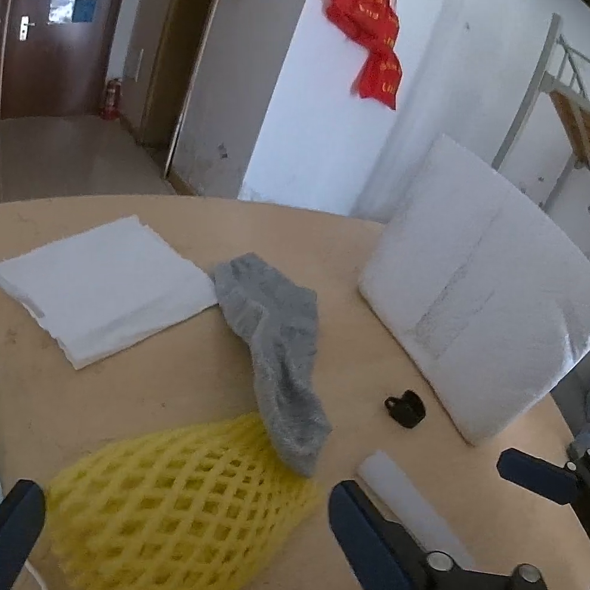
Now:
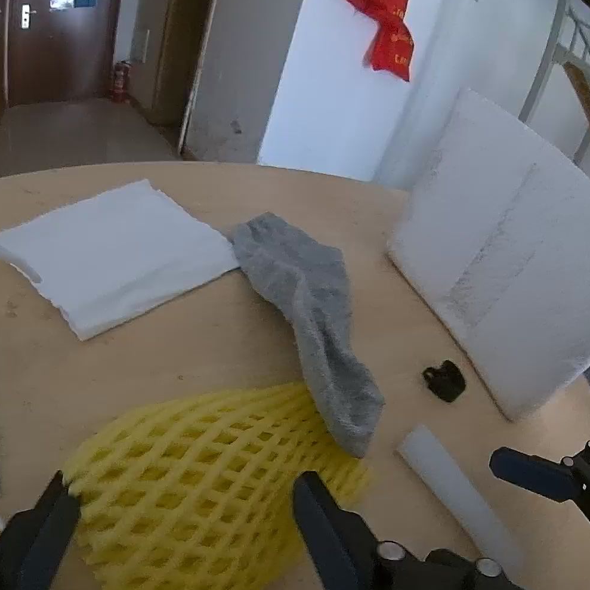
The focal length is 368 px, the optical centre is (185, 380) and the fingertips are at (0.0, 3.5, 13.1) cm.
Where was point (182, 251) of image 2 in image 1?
[167, 288]
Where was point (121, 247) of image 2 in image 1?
[112, 283]
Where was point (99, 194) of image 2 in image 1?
[92, 229]
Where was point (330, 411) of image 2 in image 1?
[275, 432]
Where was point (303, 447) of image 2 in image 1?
[268, 472]
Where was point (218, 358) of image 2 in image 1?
[195, 388]
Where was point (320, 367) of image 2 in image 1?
[268, 393]
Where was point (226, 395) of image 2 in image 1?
[202, 427]
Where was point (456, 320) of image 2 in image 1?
[420, 352]
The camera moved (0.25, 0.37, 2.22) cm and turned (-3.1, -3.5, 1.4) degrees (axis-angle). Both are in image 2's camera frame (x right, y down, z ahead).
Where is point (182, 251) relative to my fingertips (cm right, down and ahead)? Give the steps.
Match in image 1: (167, 288)
Lens distortion: too large to triangulate
Depth: about 20.2 cm
Right of the camera: about -0.1 cm
Down from the camera: about -7.4 cm
Offset = (right, down, depth) - fingertips = (-0.1, -7.4, 20.2) - (0.0, 3.5, 13.1) = (-0.1, -10.9, 7.1) cm
If I closed now, would that point be between the fingertips? no
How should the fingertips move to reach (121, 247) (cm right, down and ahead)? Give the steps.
Match in image 1: (112, 283)
Lens distortion: too large to triangulate
Depth: about 19.2 cm
Right of the camera: about -3.5 cm
Down from the camera: about -7.4 cm
Offset = (right, down, depth) - fingertips = (-3.5, -7.4, 19.2) - (0.0, 3.5, 13.1) = (-3.5, -10.9, 6.1) cm
If I closed now, would that point be between the fingertips? no
